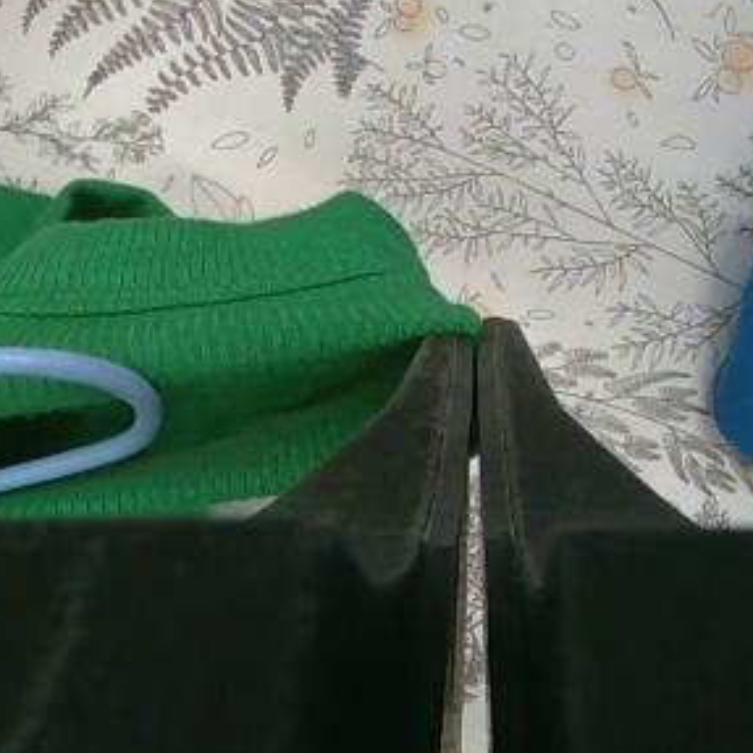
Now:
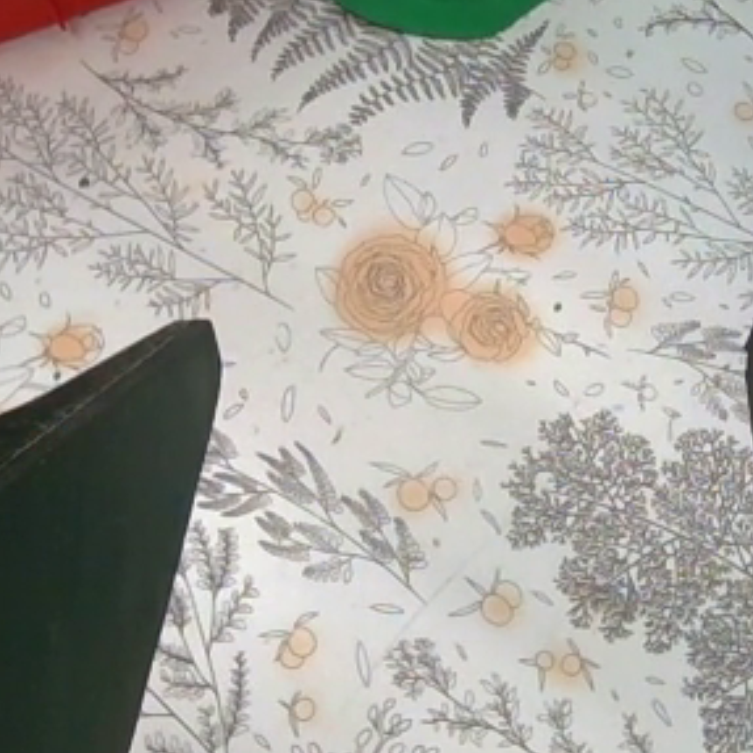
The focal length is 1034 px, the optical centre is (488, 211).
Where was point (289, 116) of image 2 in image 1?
[74, 104]
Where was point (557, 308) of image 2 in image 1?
hidden
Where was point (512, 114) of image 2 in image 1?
[344, 91]
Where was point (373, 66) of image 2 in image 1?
[174, 35]
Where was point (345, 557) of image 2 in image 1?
hidden
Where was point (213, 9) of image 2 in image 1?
out of view
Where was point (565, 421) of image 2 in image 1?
hidden
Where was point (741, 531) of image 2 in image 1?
hidden
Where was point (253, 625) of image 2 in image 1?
hidden
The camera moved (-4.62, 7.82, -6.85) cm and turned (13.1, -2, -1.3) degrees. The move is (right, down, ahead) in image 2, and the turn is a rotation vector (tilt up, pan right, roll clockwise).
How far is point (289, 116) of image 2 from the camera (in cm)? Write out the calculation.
Match in image 1: (74, 104)
Lens distortion: small
With the camera's turn undone = (74, 104) rotated by (-13.1, 2, 1.3) degrees = (115, 332)
Parallax in y = 332 - 116 = 216 px
Pixels from centre = 332 - 211 = 121 px
Depth = (focal length * move down - pixels from centre * move ahead) / parallax = (1034 * 7.82 - 121 * (-6.85)) / 216 = (8085.88 - (-828.85)) / 216 = 8914.73 / 216 = 41.3 cm
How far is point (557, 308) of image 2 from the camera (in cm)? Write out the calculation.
Match in image 1: hidden, so can't triangulate
Estimated depth ~ 38.9 cm
